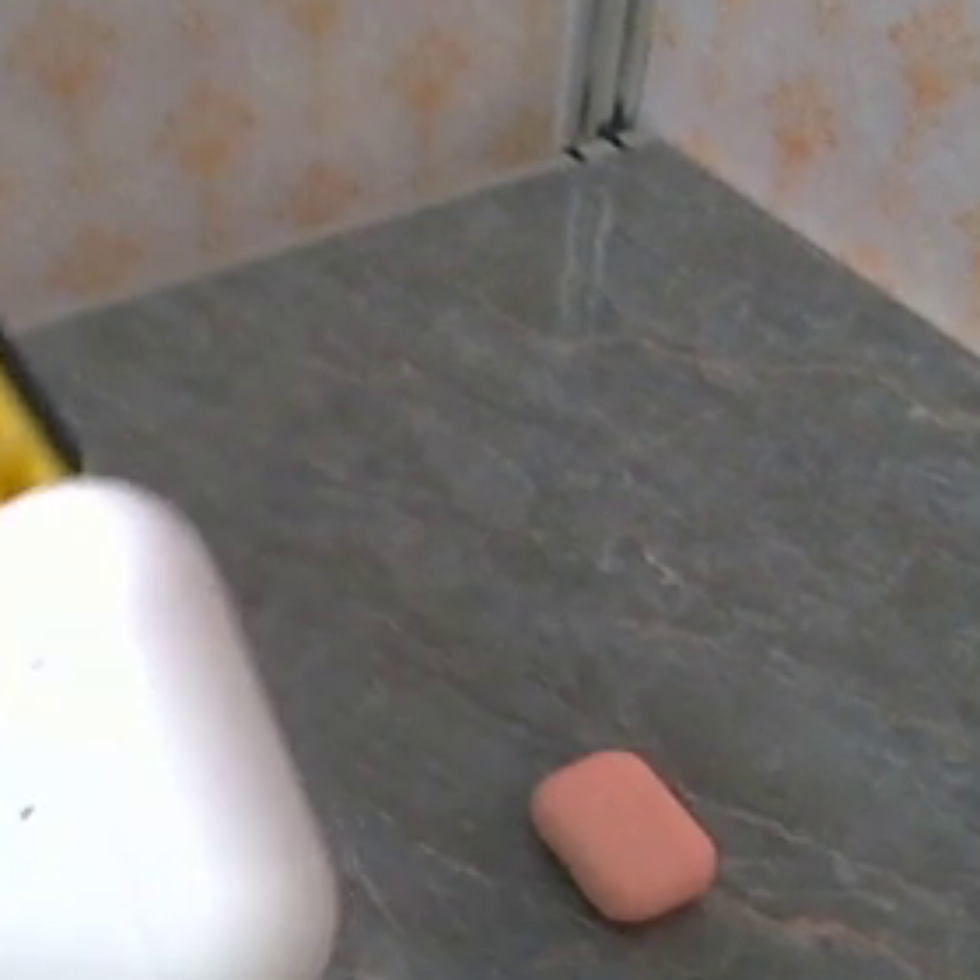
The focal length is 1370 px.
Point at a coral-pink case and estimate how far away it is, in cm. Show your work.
Pixel: (624, 834)
Opposite edges: (570, 763), (679, 909)
Apparent size = √((679 - 570)² + (909 - 763)²) = 182 px
Actual size ≈ 6.0 cm
Distance from the camera = focal length · actual size / apparent size = 1370 · 6.0 / 182 = 45.2 cm
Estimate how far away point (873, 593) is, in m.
0.539
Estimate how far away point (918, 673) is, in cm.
51.0
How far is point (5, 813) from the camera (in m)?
0.137
